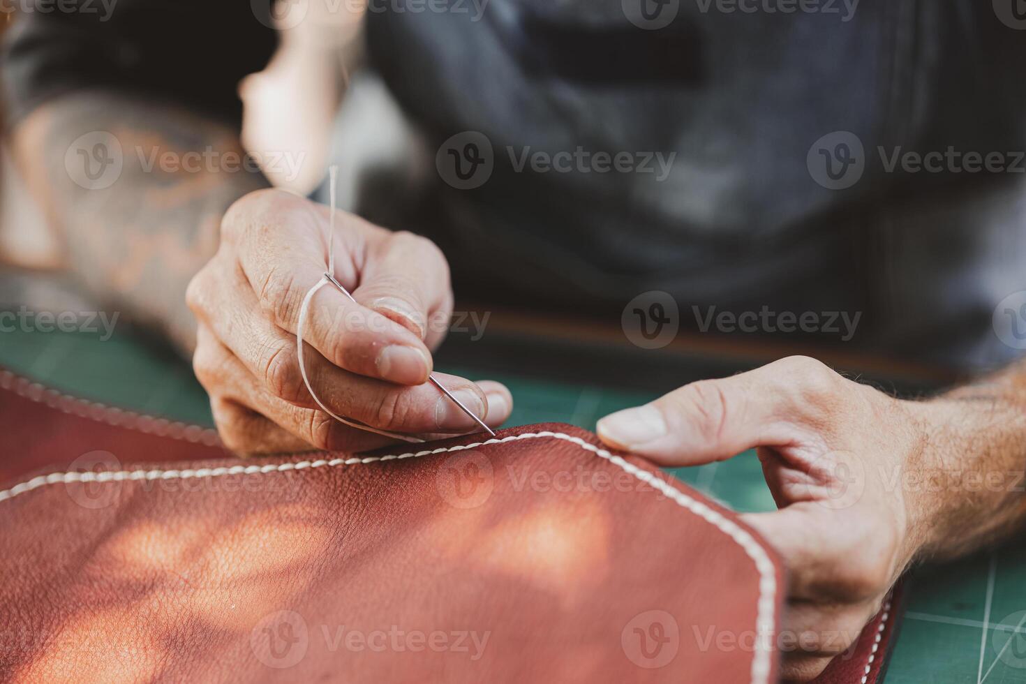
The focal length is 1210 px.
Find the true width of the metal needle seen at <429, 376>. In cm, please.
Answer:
0.1cm.
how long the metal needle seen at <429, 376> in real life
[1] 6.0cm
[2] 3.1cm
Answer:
[1]
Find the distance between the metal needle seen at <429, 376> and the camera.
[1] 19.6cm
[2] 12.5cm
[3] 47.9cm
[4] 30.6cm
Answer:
[4]
